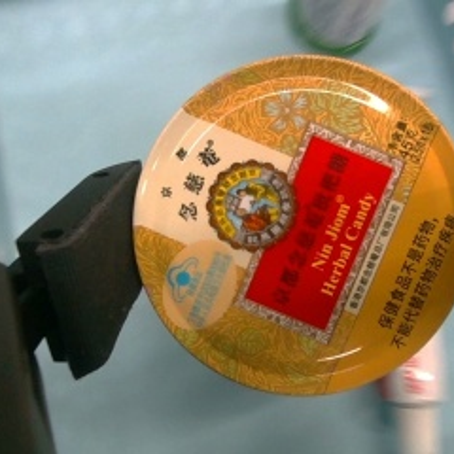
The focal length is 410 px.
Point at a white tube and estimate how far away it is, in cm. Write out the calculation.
Pixel: (411, 386)
Endpoints: (383, 393), (443, 393)
Span in the image = 443 - 383 = 60 px
Real span ≈ 2.0 cm
Depth = focal length · real span / span in the image = 410 · 2.0 / 60 = 13.7 cm
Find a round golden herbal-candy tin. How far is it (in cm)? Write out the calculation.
Pixel: (303, 220)
Endpoints: (227, 376), (380, 71)
Span in the image = √((380 - 227)² + (376 - 71)²) = 341 px
Real span ≈ 6.4 cm
Depth = focal length · real span / span in the image = 410 · 6.4 / 341 = 7.7 cm
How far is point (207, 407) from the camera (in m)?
0.15
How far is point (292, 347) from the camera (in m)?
0.08
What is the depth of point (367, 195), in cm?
7.7
